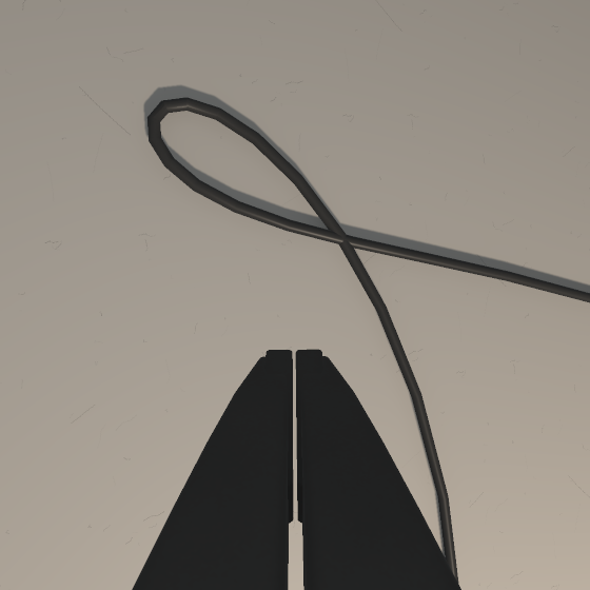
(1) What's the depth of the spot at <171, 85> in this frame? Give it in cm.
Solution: 20.1 cm from the camera.
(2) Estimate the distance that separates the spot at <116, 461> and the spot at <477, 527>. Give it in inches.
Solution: Estimated: 8.1 in.
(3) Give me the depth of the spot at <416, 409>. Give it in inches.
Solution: About 9.3 in from the camera.
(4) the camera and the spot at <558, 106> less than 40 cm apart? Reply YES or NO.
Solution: YES
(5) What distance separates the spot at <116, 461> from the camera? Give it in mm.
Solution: Roughly 196 mm.
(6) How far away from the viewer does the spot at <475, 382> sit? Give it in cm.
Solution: I'd say 25.2 cm.
